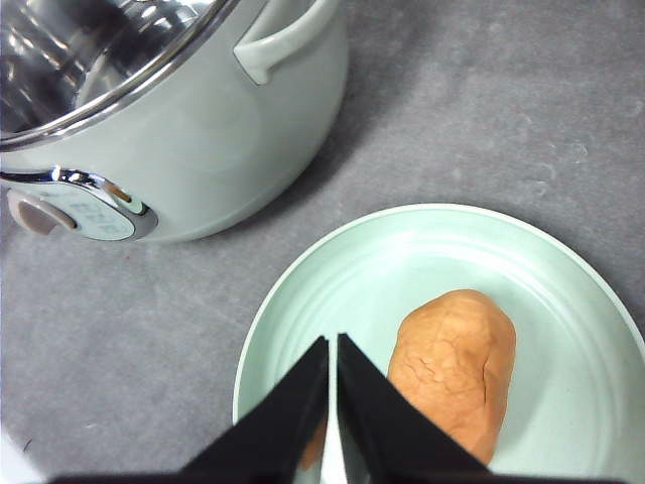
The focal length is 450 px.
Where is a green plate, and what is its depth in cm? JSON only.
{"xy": [574, 422], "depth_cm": 21.2}
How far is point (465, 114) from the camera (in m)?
0.303
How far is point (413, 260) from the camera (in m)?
0.266
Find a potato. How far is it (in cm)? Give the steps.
Location: (454, 357)
Edges: (393, 353), (508, 384)
Span in pixels = √((508 - 393)² + (384 - 353)²) = 119 px
Physical span ≈ 5.0 cm
Depth = focal length · physical span / span in pixels = 450 · 5.0 / 119 = 18.9 cm
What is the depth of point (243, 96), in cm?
23.2
